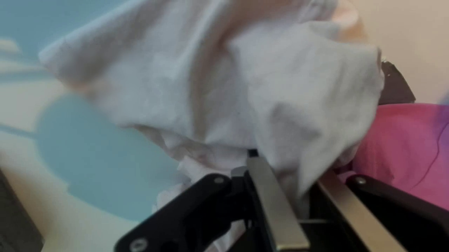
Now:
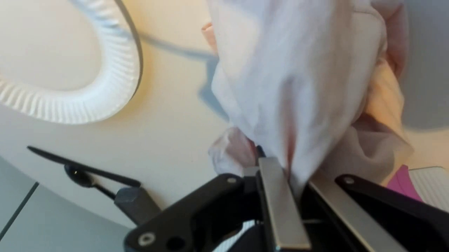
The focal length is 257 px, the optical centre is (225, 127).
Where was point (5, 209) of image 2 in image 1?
out of view
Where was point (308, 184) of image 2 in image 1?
on the gripper
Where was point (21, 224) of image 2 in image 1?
out of view
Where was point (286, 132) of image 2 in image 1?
moved
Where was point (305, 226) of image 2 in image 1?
on the gripper
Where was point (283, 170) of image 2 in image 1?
on the gripper
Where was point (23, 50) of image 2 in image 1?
out of view
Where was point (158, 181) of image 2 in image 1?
[37, 156]
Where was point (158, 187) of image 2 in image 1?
[34, 175]
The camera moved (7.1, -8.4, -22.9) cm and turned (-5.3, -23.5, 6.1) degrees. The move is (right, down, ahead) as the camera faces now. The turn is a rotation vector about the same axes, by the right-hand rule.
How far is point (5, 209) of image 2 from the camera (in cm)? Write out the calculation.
Same point in image 1: out of view, so can't triangulate
Depth ≈ 71.7 cm
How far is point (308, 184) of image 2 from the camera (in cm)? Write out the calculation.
Same point in image 1: it moves with the camera, so can't triangulate
Depth ≈ 11.5 cm
